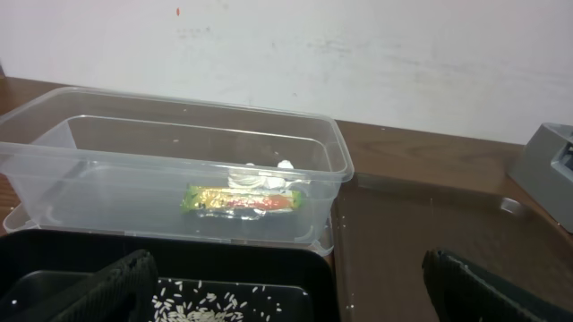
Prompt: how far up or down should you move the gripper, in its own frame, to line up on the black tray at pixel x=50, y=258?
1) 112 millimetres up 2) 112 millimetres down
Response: 2

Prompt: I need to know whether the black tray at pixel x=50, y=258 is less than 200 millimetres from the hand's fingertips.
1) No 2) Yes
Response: 1

